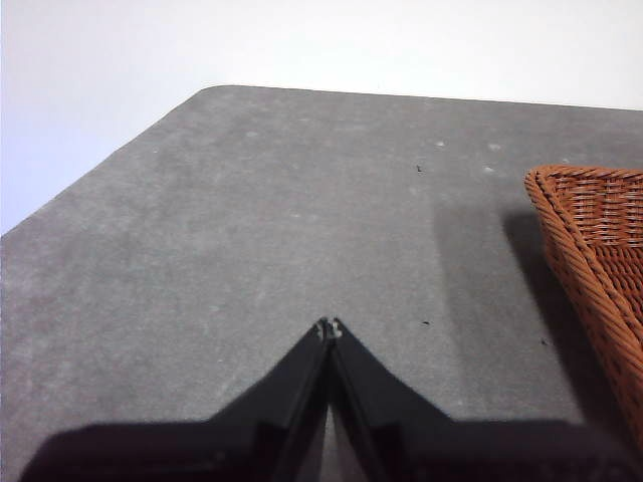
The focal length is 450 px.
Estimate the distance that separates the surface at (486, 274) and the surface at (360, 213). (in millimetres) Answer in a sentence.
That's roughly 129 millimetres.
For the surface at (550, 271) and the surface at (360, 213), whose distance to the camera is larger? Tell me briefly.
the surface at (360, 213)
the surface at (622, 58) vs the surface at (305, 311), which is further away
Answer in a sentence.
My answer is the surface at (622, 58).
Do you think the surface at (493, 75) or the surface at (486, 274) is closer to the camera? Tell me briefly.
Looks like the surface at (486, 274).
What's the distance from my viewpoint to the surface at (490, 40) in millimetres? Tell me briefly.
Looks like 689 millimetres.
